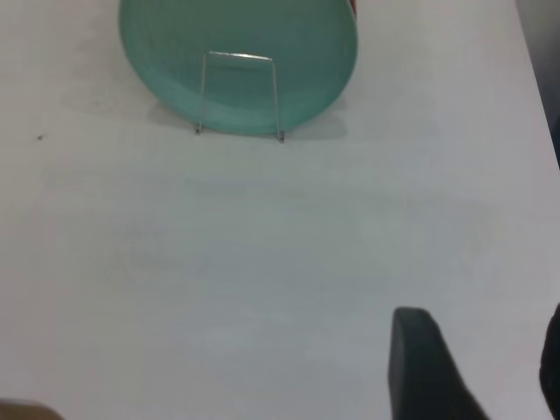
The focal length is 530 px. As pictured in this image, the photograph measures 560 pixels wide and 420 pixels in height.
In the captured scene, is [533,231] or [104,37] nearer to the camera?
[533,231]

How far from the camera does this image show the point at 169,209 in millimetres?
484

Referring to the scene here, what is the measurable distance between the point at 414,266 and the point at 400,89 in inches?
8.25

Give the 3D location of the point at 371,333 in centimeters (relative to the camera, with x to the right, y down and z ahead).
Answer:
(7.8, 9.7, 43.6)

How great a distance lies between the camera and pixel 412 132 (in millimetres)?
546

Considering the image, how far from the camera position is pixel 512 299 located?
458 millimetres

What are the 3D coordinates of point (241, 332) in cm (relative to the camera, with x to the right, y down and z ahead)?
(-2.7, 9.5, 43.0)

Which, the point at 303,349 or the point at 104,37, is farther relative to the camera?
the point at 104,37

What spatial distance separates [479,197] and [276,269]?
0.21 m

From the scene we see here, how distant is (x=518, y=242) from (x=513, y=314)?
0.07m

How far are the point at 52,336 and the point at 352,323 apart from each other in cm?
23.8

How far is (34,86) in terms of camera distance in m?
0.55

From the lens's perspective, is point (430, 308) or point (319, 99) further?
point (319, 99)

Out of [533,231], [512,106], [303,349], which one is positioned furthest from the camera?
[512,106]

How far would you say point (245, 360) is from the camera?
419 millimetres

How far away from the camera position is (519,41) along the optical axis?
0.62 m

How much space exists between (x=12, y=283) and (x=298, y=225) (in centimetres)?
24.5

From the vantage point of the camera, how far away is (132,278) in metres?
0.45

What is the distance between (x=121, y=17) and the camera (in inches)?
19.35

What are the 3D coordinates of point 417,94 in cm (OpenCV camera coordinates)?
(15.3, -12.8, 57.3)

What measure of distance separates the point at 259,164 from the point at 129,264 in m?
0.15

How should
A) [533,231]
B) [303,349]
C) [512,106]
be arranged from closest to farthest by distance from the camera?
[303,349] < [533,231] < [512,106]

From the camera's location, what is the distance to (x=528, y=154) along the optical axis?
1.770 feet
